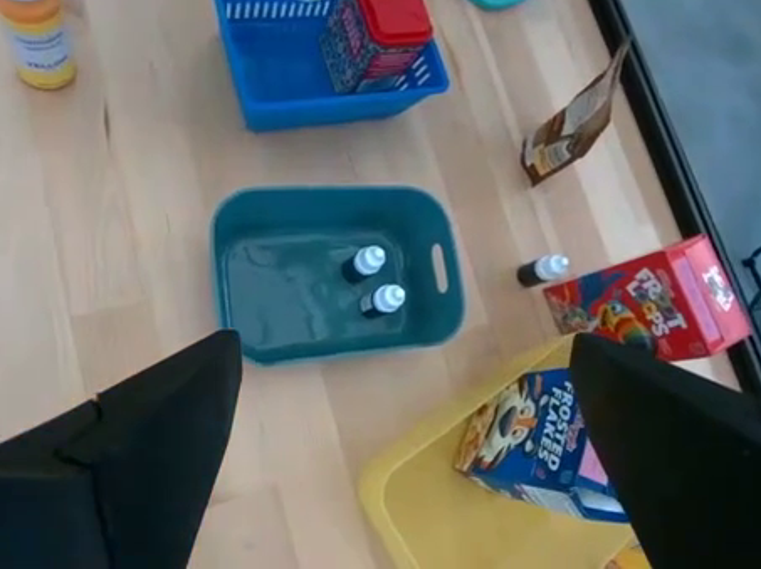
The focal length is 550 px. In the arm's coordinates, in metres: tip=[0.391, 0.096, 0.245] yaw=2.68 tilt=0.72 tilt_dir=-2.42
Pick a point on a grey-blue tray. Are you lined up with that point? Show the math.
Grey-blue tray: pixel (266, 343)
Where the gripper would land if lowered vertically: (248, 405)
Offset right in the image ≈ 0.008 m
Offset up in the image ≈ 0.040 m
Image right, in the arm's axes = (cos(yaw), sin(yaw)) = (cos(2.68), sin(2.68)) = (-0.895, 0.445)
Image up, in the arm's axes = (-sin(yaw), cos(yaw)) = (-0.445, -0.895)
Move = offset right * image right + offset up * image up = 0.008 * (-0.895, 0.445) + 0.040 * (-0.445, -0.895) = (-0.025, -0.032) m
Goal = tip + move = (0.391, 0.096) + (-0.025, -0.032) = (0.366, 0.064) m
Length of the move = sqrt((-0.025)^2 + (-0.032)^2) = 0.041 m
Lined up (within 0.02 m)? 0.041 >= 0.02, so no
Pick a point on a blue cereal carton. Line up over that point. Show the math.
Blue cereal carton: pixel (528, 427)
Where the gripper would land if lowered vertically: (248, 405)
Offset right in the image ≈ 0.159 m
Offset up in the image ≈ -0.012 m
Image right, in the arm's axes = (cos(yaw), sin(yaw)) = (cos(2.68), sin(2.68)) = (-0.895, 0.445)
Image up, in the arm's axes = (-sin(yaw), cos(yaw)) = (-0.445, -0.895)
Move = offset right * image right + offset up * image up = 0.159 * (-0.895, 0.445) + (-0.012) * (-0.445, -0.895) = (-0.137, 0.081) m
Goal = tip + move = (0.391, 0.096) + (-0.137, 0.081) = (0.254, 0.177) m
Length of the move = sqrt((-0.137)^2 + 0.081^2) = 0.159 m
Already lined up (within 0.02 m)? 0.159 >= 0.02, so no
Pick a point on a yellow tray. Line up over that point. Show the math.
Yellow tray: pixel (404, 485)
Where the gripper would land if lowered vertically: (248, 405)
Offset right in the image ≈ 0.108 m
Offset up in the image ≈ -0.050 m
Image right, in the arm's axes = (cos(yaw), sin(yaw)) = (cos(2.68), sin(2.68)) = (-0.895, 0.445)
Image up, in the arm's axes = (-sin(yaw), cos(yaw)) = (-0.445, -0.895)
Move = offset right * image right + offset up * image up = 0.108 * (-0.895, 0.445) + (-0.050) * (-0.445, -0.895) = (-0.074, 0.093) m
Goal = tip + move = (0.391, 0.096) + (-0.074, 0.093) = (0.317, 0.189) m
Length of the move = sqrt((-0.074)^2 + 0.093^2) = 0.119 m
Already lined up (within 0.02 m)? 0.119 >= 0.02, so no
